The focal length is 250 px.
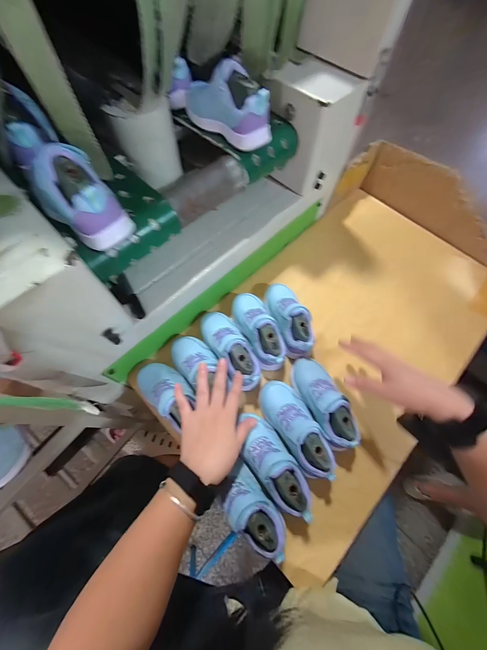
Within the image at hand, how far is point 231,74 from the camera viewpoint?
35.7 centimetres

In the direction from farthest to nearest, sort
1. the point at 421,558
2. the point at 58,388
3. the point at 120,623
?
the point at 421,558 → the point at 58,388 → the point at 120,623

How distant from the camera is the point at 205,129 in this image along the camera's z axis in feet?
1.41

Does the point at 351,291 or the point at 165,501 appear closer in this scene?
the point at 165,501

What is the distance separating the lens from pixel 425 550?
99.8 centimetres

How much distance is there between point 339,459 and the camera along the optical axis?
45.1cm

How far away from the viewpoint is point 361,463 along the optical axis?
0.45m

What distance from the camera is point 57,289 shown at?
258 millimetres

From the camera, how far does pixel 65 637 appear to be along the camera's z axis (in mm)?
242

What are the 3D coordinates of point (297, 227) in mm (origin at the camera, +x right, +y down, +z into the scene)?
(137, -245, 628)

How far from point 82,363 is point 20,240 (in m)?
0.18

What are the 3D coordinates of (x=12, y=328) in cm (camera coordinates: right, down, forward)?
(-23.1, 0.4, 25.0)

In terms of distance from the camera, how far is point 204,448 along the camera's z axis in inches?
13.56

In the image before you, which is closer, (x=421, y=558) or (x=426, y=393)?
(x=426, y=393)

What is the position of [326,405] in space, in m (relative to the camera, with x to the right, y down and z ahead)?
(0.138, 0.134, 0.416)

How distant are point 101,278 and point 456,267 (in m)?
0.78

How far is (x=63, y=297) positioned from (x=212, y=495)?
297 millimetres

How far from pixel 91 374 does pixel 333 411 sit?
15.60 inches

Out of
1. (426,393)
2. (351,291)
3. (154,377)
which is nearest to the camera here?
(426,393)

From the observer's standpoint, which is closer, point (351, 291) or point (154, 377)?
point (154, 377)

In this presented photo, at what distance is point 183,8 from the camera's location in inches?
12.74

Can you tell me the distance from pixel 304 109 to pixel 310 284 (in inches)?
12.88

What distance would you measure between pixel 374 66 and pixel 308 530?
758 mm
